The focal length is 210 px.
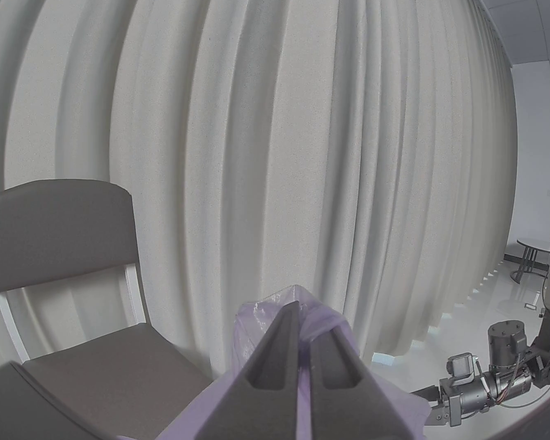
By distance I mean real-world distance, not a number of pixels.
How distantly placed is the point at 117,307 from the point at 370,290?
28.70 inches

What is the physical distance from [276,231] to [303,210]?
8.5 cm

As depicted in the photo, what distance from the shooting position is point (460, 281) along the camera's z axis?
106.8 cm

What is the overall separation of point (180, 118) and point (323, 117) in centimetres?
30.8

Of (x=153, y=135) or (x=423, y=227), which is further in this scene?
(x=423, y=227)

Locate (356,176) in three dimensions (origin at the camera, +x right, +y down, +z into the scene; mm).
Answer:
(195, -103, 481)

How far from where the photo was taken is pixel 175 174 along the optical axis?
0.417 meters

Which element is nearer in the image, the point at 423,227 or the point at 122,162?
the point at 122,162

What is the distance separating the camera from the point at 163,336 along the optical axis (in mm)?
500

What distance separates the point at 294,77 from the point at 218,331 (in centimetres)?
59.7

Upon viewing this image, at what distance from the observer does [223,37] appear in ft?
1.096

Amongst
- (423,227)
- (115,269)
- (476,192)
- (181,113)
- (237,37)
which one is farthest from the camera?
(476,192)

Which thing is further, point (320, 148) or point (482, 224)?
point (482, 224)

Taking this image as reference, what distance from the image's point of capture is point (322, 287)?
1.918ft

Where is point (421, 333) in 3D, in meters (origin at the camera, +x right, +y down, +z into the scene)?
(0.774, 0.651, 0.937)

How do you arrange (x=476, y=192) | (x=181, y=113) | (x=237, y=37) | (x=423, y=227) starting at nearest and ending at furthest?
(x=237, y=37) < (x=181, y=113) < (x=423, y=227) < (x=476, y=192)

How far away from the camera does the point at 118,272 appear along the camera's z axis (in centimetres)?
50.5

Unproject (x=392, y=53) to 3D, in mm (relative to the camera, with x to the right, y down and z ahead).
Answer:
(315, -453, 421)

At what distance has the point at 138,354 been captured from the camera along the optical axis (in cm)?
41.2

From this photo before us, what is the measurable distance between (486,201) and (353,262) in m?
1.352

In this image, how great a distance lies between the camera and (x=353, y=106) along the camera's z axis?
44.7cm

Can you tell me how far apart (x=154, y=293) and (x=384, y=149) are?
681mm

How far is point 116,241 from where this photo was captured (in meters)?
0.454
